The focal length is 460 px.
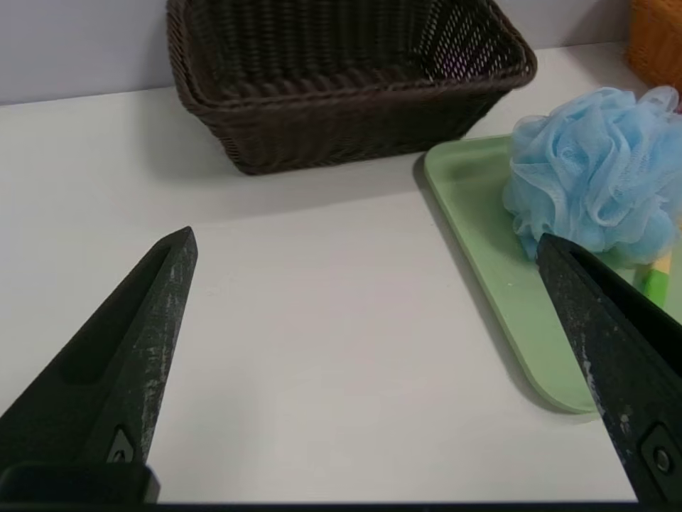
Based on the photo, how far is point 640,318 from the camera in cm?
9.3

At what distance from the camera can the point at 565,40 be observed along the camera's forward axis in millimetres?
589

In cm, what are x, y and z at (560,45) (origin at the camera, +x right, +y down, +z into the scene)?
(28.1, -26.9, 59.2)

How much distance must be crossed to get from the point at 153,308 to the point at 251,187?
338 millimetres

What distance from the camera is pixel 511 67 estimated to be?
392 mm

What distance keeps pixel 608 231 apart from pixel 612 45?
0.397m

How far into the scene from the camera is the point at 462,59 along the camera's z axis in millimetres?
458

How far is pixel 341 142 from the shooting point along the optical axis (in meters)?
0.406

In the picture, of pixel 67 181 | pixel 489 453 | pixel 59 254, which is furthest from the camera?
pixel 67 181

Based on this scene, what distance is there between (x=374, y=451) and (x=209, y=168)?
0.949 feet

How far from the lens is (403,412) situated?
0.985 ft

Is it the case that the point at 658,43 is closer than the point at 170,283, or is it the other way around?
the point at 170,283

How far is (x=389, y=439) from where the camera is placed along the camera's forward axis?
0.290m

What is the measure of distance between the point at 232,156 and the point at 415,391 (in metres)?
0.248

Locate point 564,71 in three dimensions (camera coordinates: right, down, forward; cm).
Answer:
(27.0, -22.3, 55.8)

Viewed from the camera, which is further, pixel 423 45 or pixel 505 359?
pixel 423 45

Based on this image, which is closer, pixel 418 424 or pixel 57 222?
pixel 418 424

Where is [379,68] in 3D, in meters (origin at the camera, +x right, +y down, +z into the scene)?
(0.043, -0.211, 0.517)

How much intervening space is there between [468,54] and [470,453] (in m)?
0.363

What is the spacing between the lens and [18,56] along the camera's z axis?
1.442 feet

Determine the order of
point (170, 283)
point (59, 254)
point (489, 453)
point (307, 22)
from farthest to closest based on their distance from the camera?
1. point (307, 22)
2. point (59, 254)
3. point (489, 453)
4. point (170, 283)

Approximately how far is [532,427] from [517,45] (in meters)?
0.302

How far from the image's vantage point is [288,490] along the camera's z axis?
0.269 m
